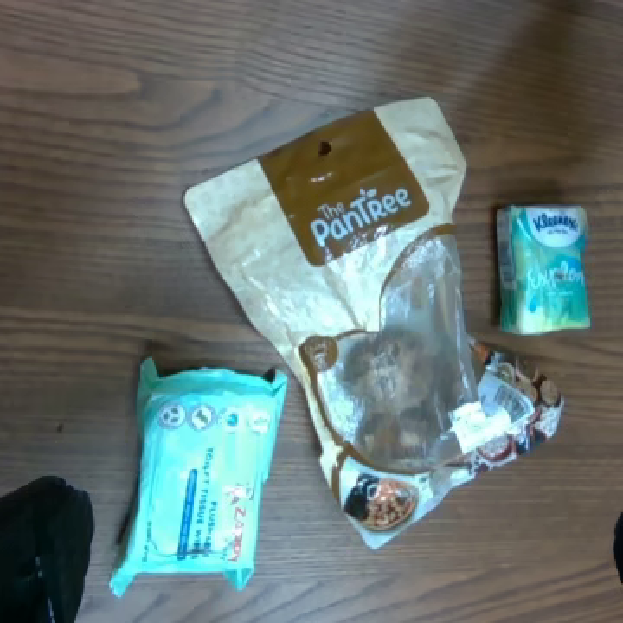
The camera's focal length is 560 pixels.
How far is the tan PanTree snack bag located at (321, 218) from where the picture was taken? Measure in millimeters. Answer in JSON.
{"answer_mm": 285}
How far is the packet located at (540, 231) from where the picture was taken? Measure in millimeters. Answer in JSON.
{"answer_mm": 323}
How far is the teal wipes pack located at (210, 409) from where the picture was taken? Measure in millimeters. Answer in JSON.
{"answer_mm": 293}
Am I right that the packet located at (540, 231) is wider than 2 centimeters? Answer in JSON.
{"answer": true}
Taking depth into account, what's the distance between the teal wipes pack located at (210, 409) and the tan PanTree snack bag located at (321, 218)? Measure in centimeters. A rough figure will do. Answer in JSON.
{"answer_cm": 11}
